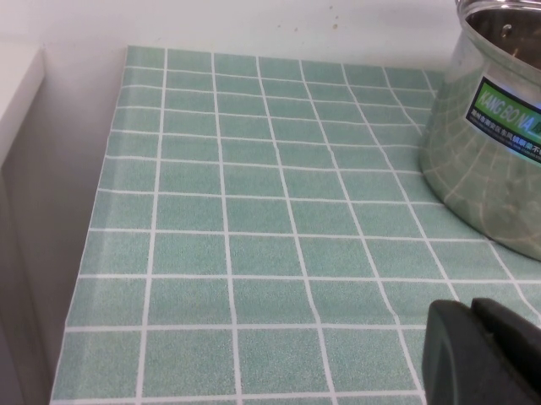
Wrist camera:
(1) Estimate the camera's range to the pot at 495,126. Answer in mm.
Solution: I'd say 350mm.
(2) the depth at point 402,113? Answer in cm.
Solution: The camera is 53.8cm from point 402,113.
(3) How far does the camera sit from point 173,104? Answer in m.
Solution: Point 173,104 sits about 0.484m away.
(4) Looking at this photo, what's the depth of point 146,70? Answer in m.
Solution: I'd say 0.526m.
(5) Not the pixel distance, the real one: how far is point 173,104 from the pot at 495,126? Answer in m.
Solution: I'd say 0.282m.
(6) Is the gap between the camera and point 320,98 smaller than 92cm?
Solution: yes
